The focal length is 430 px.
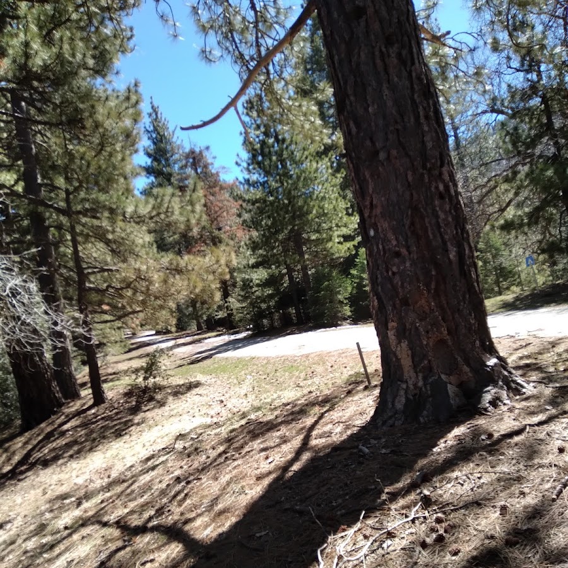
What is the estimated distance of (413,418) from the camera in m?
3.15

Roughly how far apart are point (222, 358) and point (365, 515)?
12.6m

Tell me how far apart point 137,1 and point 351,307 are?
16244 mm

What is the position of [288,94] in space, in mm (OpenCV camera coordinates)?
(60, -2779, 6258)

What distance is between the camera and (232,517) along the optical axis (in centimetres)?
275

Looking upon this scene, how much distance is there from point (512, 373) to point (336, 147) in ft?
16.7

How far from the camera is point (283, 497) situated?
2.75m

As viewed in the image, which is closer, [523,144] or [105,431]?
[105,431]

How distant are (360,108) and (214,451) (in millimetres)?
3594

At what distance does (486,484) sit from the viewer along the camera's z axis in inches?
82.7

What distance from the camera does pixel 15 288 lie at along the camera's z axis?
216 inches

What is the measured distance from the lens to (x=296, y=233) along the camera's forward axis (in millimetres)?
20719

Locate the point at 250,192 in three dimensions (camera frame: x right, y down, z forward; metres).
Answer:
(-1.66, -4.53, 21.05)

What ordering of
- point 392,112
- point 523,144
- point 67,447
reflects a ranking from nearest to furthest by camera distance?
1. point 392,112
2. point 67,447
3. point 523,144

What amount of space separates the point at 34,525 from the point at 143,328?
6.92m

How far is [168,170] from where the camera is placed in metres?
31.8

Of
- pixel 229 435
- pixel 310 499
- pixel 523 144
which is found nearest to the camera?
pixel 310 499

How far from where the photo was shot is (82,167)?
878 cm

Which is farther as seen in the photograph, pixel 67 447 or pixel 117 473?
pixel 67 447

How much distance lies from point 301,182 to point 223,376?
38.5ft

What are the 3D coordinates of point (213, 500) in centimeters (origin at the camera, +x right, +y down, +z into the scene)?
(-52, 160, 314)

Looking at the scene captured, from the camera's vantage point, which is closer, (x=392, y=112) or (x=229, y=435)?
(x=392, y=112)

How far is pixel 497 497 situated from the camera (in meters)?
1.98
